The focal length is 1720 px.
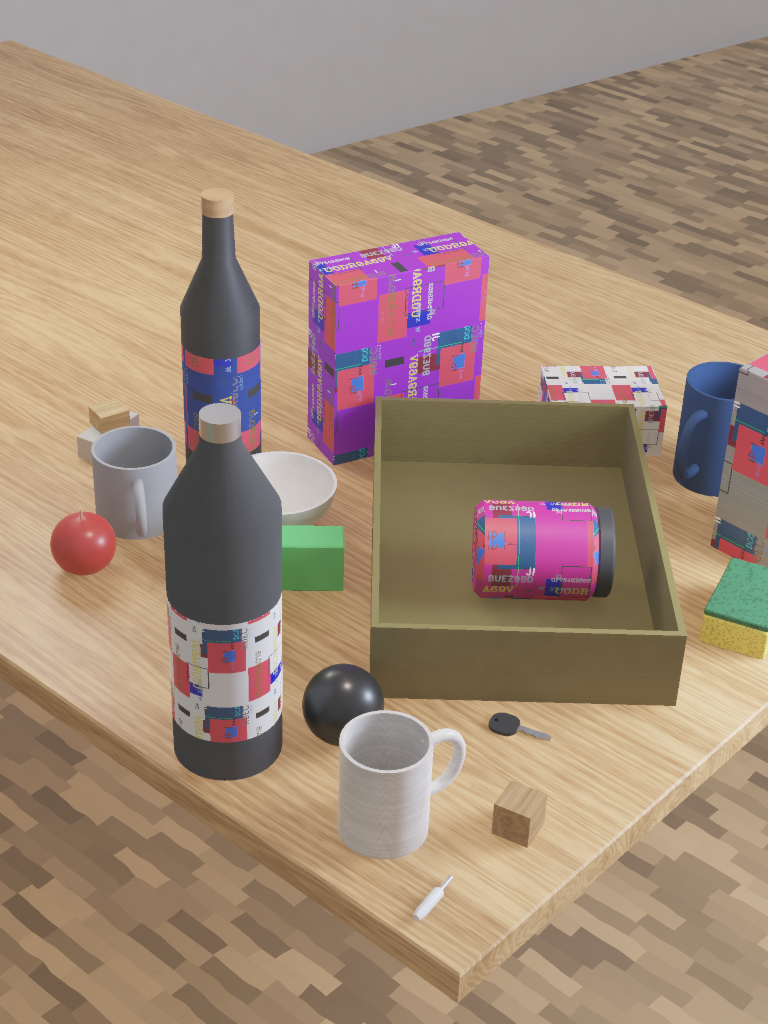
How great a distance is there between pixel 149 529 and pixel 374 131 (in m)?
3.310

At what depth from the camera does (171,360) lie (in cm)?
193.3

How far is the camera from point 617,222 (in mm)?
4343

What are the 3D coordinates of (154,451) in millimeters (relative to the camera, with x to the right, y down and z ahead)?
(-223, -59, 1668)

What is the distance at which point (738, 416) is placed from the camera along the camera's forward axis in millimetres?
1572

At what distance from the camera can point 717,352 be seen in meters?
1.989

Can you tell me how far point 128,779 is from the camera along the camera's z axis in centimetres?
258.7

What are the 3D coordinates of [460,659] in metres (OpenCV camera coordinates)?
(0.064, 0.123, 1.431)

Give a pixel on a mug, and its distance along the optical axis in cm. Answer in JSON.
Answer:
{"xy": [133, 488], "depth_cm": 159.0}

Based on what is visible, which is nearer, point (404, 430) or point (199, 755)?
point (199, 755)

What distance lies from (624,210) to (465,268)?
110.39 inches

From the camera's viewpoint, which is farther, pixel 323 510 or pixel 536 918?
pixel 323 510

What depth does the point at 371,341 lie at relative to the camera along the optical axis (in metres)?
1.698

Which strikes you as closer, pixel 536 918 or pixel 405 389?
pixel 536 918

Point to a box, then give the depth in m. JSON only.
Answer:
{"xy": [391, 334], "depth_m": 1.705}

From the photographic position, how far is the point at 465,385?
5.854 feet

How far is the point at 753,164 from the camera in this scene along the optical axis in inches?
184.73

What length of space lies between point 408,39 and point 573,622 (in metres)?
3.433

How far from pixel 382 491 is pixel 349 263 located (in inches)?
8.95
